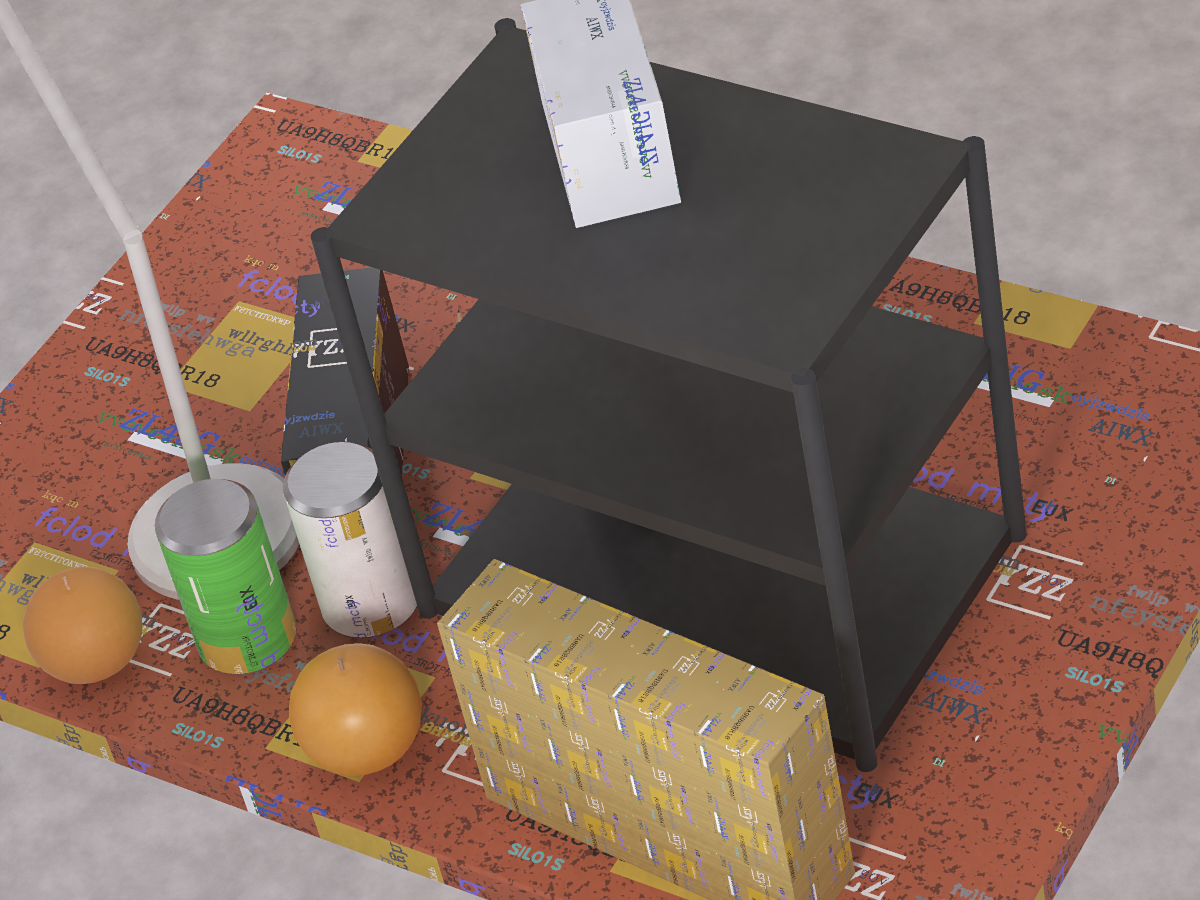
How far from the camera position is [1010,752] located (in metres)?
2.148

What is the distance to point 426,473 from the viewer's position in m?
2.399

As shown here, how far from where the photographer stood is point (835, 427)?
212.2 cm

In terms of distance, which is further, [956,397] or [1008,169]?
[1008,169]

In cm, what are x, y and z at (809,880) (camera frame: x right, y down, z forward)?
(12.1, 24.9, 205.1)

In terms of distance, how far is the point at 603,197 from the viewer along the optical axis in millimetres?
2033

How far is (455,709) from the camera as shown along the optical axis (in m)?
2.244

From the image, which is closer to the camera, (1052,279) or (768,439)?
(768,439)

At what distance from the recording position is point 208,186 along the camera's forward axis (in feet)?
8.700

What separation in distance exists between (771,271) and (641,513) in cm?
19.0

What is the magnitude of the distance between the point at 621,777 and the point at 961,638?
0.272m

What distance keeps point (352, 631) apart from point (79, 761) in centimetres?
121.0

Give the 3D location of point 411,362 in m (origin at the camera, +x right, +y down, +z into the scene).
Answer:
(-0.132, -0.061, 2.479)

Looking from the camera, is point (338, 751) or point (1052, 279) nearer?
point (338, 751)

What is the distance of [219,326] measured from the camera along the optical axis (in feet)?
8.328

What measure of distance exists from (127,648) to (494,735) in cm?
29.0

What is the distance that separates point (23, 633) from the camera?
7.525 feet

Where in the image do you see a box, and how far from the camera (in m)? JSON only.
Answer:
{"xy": [601, 107], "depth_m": 1.997}
